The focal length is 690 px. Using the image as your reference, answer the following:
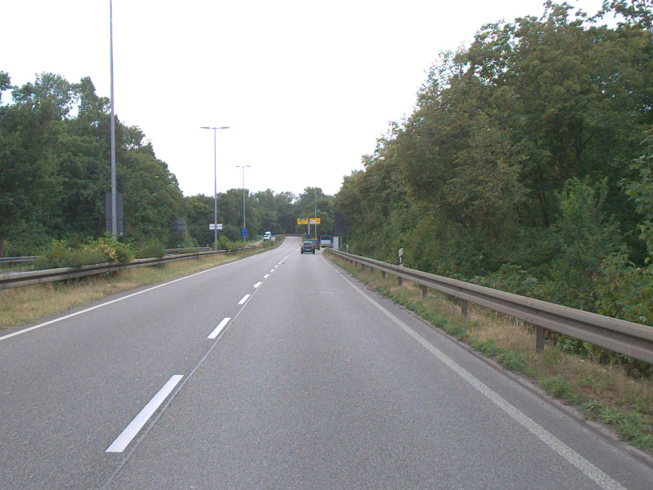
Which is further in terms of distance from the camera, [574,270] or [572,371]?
[574,270]

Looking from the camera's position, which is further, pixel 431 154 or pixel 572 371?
pixel 431 154

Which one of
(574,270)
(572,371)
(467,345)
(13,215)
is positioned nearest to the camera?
(572,371)

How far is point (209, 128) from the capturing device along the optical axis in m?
55.1

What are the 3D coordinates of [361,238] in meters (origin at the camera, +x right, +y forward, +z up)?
(4.02, 78.30, 0.69)

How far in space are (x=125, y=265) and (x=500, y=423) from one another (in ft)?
64.7

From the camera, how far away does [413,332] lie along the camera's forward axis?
11933 millimetres

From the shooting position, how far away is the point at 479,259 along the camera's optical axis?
1217 inches

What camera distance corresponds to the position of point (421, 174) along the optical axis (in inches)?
1097

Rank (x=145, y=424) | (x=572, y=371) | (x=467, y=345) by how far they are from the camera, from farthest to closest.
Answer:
(x=467, y=345) > (x=572, y=371) > (x=145, y=424)

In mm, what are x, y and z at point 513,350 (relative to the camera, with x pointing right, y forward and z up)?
(2490, 9275, -1335)

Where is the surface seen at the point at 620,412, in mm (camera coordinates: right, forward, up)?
(2486, 5945, -1350)

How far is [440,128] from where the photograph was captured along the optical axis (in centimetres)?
2772

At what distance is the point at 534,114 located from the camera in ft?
97.0

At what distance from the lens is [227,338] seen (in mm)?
10922

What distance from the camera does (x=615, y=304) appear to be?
13.3m

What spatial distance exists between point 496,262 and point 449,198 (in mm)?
3184

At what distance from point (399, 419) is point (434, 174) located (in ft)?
72.1

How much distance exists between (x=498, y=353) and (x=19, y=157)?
42.6 meters

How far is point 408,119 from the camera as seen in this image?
2714 cm

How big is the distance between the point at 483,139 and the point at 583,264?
1298 centimetres

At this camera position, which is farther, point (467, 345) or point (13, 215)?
point (13, 215)

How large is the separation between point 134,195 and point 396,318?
67124mm
